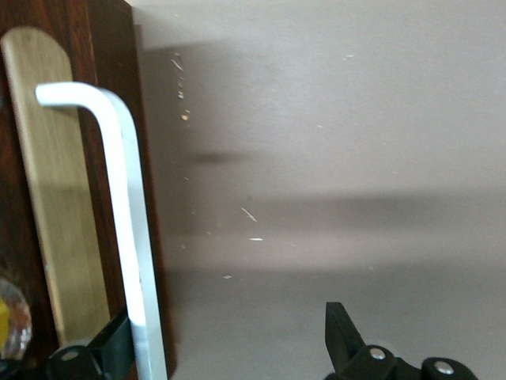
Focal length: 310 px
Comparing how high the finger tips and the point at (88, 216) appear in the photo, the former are lower.
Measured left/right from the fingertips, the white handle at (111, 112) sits 5 cm left.
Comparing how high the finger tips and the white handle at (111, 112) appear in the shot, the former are lower.
